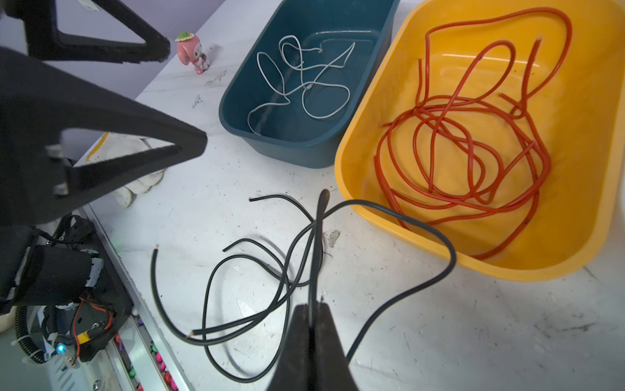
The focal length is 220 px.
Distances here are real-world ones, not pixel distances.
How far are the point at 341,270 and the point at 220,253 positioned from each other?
0.143 meters

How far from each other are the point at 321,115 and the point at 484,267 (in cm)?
22.7

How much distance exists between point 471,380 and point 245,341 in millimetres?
186

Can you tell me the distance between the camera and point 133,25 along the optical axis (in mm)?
146

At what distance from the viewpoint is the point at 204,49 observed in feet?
1.463

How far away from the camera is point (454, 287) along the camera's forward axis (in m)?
0.188

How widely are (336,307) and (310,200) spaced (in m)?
0.104

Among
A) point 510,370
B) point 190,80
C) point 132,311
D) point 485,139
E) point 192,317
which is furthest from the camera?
point 190,80

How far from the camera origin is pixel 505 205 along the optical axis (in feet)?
0.599

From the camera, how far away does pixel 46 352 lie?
283mm

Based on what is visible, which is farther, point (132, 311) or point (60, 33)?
point (132, 311)

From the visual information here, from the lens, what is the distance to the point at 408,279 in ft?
0.652

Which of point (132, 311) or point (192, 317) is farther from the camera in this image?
point (132, 311)

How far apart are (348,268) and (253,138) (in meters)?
0.152

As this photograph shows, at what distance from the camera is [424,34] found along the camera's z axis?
240 millimetres

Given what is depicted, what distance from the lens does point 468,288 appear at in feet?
0.605

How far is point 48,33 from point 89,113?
0.376 feet

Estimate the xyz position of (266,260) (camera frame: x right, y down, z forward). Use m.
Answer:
(-0.050, 0.065, 0.242)

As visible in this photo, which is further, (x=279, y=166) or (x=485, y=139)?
(x=279, y=166)

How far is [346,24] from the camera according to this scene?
1.056 ft

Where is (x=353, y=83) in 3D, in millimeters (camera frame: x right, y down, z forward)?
(54, -140, 293)

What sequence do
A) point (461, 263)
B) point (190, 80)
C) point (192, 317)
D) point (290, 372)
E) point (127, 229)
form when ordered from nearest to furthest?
point (290, 372)
point (461, 263)
point (192, 317)
point (127, 229)
point (190, 80)

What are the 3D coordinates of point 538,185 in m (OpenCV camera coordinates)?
(0.177, -0.007, 0.177)
